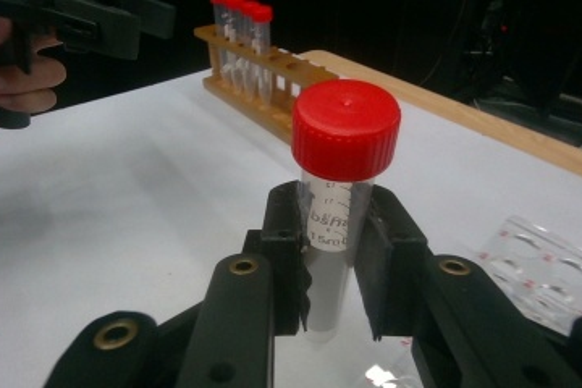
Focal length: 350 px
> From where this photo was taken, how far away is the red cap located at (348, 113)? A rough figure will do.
2 inches.
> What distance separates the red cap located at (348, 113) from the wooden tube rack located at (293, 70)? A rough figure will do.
13 inches.
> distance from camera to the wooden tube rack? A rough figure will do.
15 inches.
